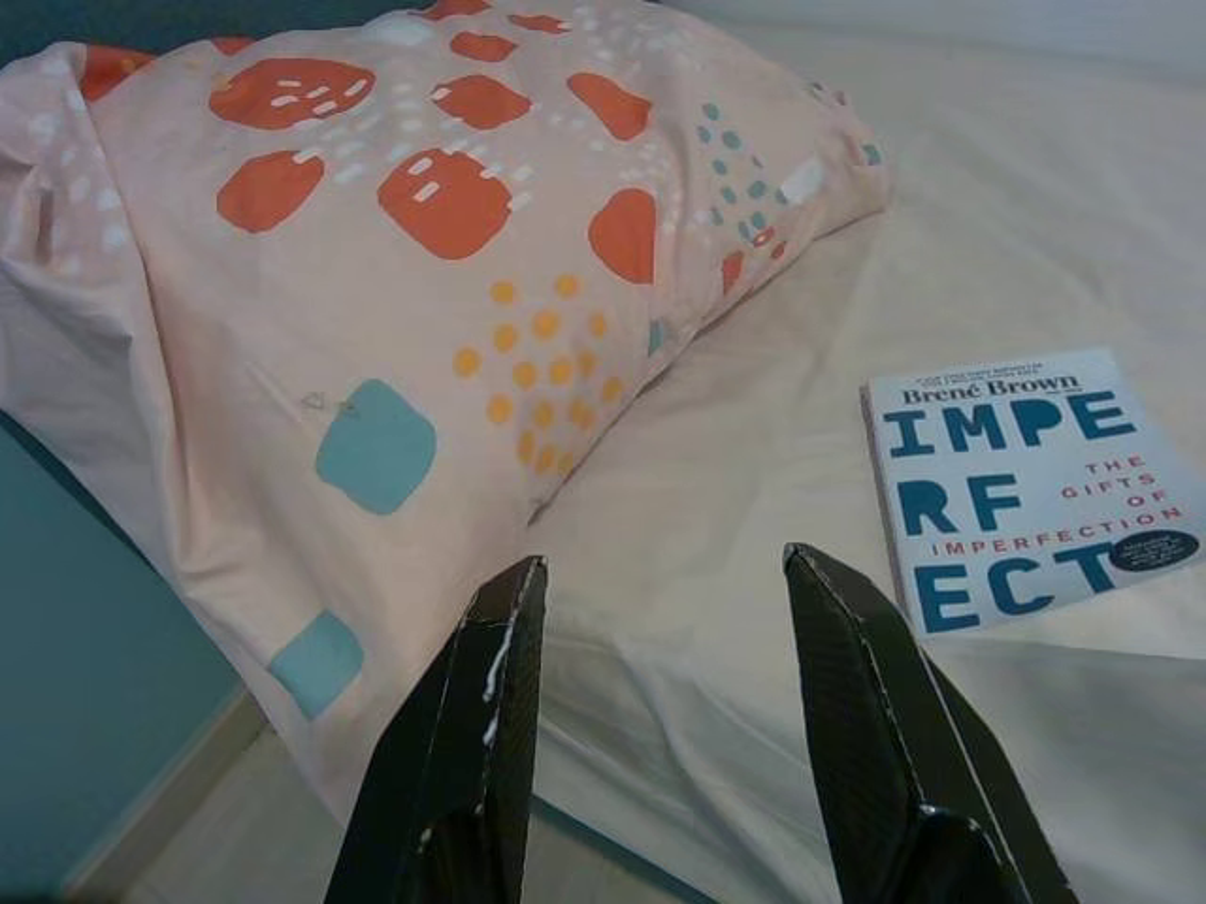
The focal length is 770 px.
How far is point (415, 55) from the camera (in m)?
0.462
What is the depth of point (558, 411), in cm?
37.9
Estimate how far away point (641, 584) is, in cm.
39.6
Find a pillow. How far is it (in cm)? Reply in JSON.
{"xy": [342, 283], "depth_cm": 35.2}
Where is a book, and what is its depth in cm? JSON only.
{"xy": [1037, 494], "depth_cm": 39.6}
